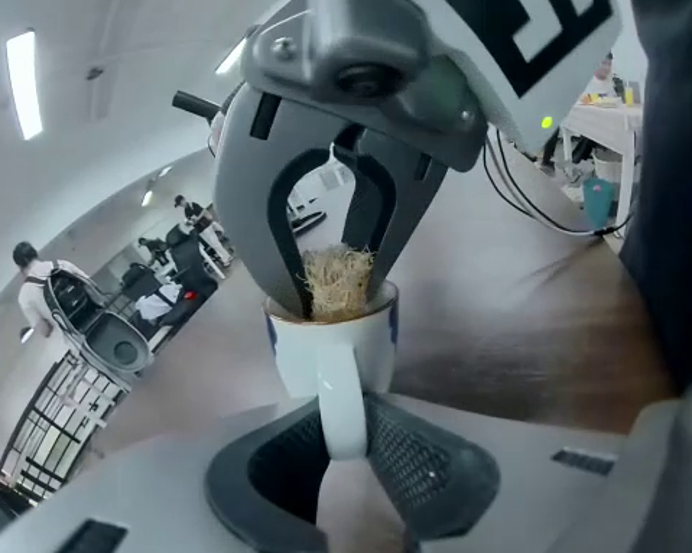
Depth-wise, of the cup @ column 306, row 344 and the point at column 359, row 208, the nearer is the cup @ column 306, row 344.
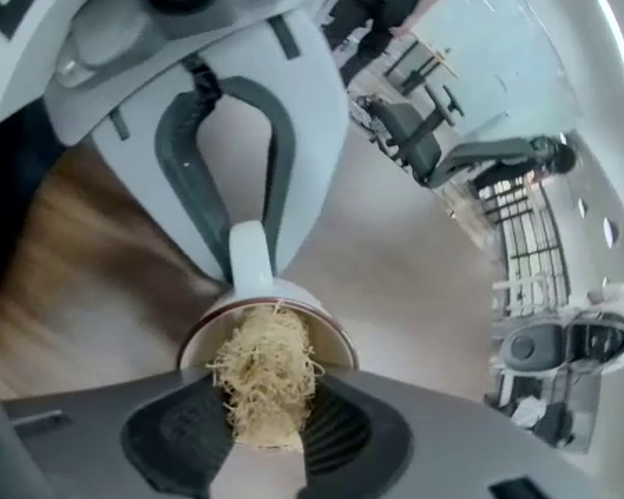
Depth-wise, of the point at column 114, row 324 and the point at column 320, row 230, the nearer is the point at column 114, row 324.
